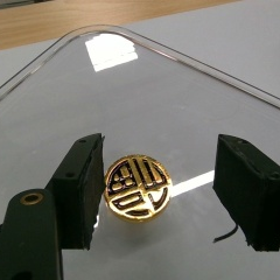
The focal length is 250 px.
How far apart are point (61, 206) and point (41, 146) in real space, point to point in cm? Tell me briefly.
Straight line: 10.6 centimeters.
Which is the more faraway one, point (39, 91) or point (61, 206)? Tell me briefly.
Probably point (39, 91).
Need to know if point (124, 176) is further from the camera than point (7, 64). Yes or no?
no
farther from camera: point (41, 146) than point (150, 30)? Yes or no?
no
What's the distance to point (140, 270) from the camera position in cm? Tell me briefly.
Depth: 13.6 centimeters.
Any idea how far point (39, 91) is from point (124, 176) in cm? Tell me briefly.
Looks like 10.9 centimeters.
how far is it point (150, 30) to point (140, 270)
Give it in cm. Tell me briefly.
That's roughly 19.6 centimeters.
